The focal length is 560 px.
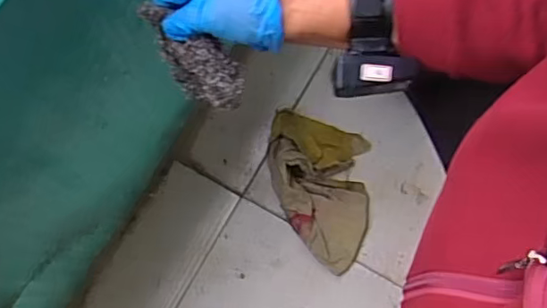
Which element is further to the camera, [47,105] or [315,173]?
[315,173]

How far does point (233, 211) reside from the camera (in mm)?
967

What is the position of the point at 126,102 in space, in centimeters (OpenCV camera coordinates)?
(-18.8, -6.6, 72.0)

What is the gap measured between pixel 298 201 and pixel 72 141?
0.401 metres

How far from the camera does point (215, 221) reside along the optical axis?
0.966 metres

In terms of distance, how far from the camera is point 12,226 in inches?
24.05

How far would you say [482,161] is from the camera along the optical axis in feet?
1.131

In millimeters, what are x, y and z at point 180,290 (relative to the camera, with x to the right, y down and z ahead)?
(-154, 227, 940)

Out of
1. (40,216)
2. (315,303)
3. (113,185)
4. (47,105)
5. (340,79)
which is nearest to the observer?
(340,79)

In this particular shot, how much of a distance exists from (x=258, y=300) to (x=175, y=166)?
0.898 ft

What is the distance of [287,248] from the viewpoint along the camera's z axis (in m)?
0.953

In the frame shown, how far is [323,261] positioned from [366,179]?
0.533 feet

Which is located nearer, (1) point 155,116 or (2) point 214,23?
(2) point 214,23

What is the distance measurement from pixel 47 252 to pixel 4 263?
0.337ft

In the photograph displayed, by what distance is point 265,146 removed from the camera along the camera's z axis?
100.2cm

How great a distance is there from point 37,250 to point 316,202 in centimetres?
43.4

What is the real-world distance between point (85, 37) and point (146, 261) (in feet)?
1.617

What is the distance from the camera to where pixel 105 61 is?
612mm

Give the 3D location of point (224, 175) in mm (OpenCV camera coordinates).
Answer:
(-85, 37, 987)

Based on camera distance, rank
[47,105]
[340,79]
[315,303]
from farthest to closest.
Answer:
1. [315,303]
2. [47,105]
3. [340,79]

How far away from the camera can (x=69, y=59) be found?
54.8 cm

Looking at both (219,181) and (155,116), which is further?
(219,181)

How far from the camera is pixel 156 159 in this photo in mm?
935
